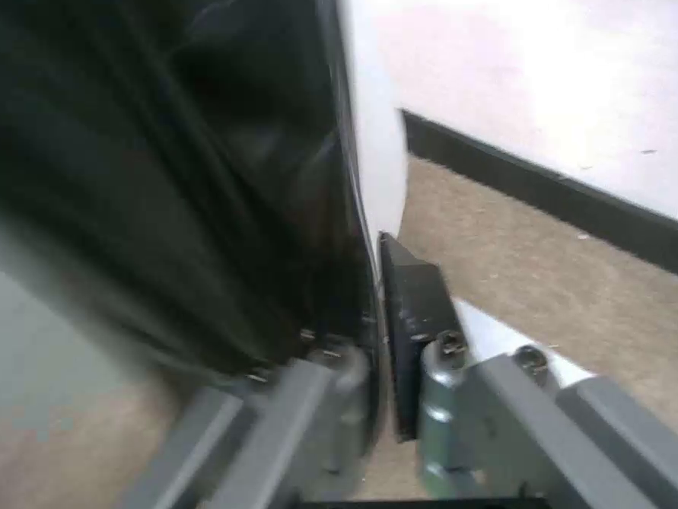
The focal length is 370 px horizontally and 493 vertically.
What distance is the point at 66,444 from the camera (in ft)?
1.397

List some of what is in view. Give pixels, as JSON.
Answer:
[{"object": "film", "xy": [205, 194]}]

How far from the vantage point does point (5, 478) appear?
0.418 meters

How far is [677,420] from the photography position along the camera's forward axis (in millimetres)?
398

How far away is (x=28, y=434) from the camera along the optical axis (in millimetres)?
435
